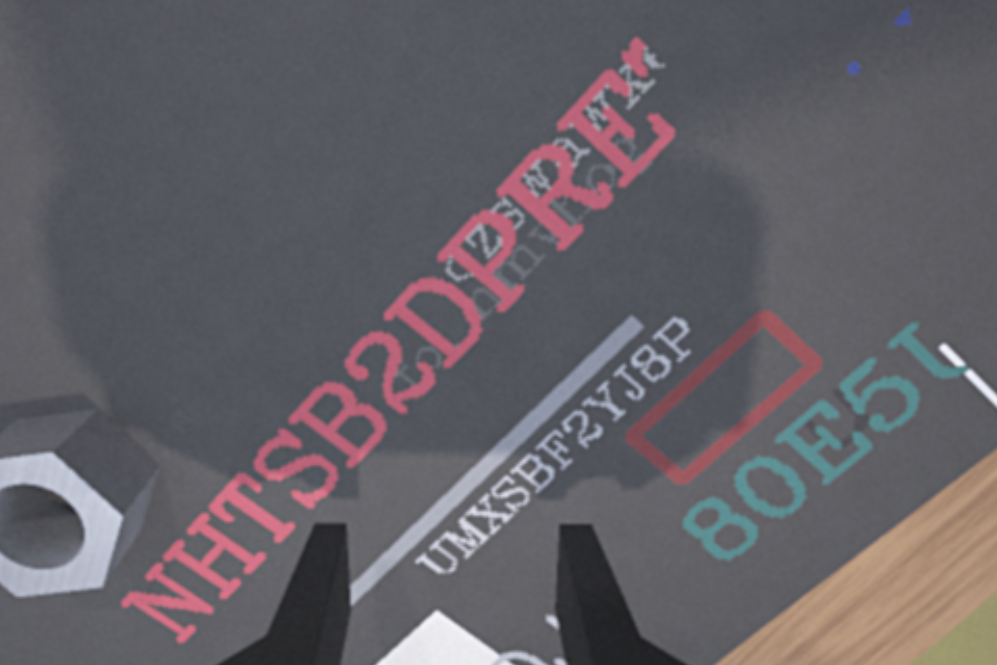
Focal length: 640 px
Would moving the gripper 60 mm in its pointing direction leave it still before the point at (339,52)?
No.

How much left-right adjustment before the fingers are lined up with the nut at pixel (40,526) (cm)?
9.0 cm left.

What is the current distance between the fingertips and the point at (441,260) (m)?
0.058 m.

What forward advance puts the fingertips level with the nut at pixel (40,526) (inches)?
0.8 in.

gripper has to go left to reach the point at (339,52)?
Yes.

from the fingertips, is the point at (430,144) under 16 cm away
Yes.

